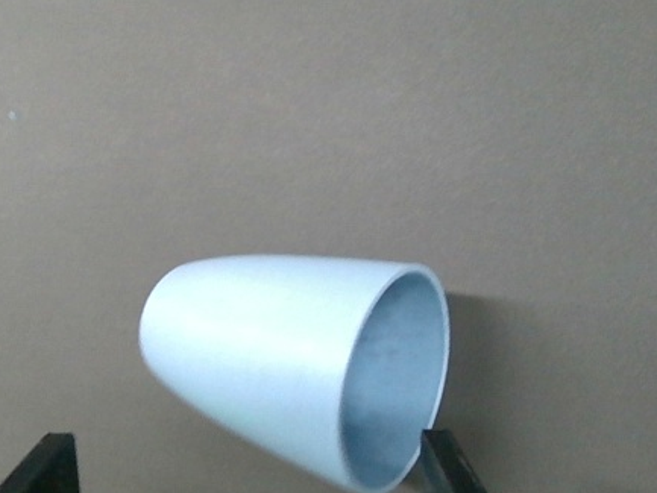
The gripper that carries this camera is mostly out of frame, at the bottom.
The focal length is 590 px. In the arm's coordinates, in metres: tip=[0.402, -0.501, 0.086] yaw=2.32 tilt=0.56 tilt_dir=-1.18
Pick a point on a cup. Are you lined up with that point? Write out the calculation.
Cup: pixel (316, 355)
Spot straight below the gripper: (297, 450)
Offset right in the image ≈ 0.012 m
Offset up in the image ≈ 0.031 m
Image right, in the arm's axes = (cos(yaw), sin(yaw)) = (cos(2.32), sin(2.32)) = (-0.681, 0.732)
Image up, in the arm's axes = (-sin(yaw), cos(yaw)) = (-0.732, -0.681)
Move = offset right · image right + offset up · image up = 0.012 · (-0.681, 0.732) + 0.031 · (-0.732, -0.681) = (-0.031, -0.012) m
New position = tip + move = (0.402, -0.501) + (-0.031, -0.012) = (0.371, -0.513) m
Distance to move = √((-0.031)² + (-0.012)²) = 0.033 m
Lined up (within 0.02 m)? 0.033 ≥ 0.02, so no
